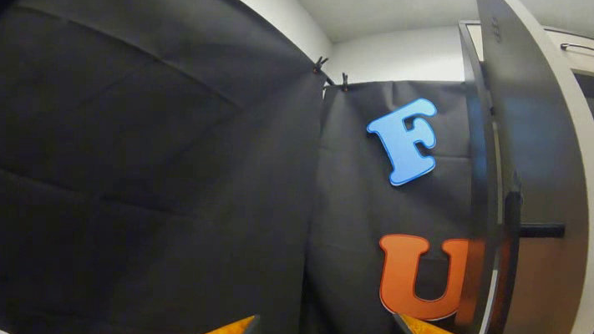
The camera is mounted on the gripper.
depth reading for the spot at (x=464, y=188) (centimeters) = 71.8
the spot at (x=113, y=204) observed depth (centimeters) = 41.4
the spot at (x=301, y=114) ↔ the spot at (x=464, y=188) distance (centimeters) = 59.8
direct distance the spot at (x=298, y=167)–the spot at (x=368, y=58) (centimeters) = 127.4
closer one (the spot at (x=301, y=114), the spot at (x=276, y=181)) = spot at (x=276, y=181)
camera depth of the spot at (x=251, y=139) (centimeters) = 70.0
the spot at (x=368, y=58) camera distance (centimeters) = 164.6
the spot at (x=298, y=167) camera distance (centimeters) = 81.6
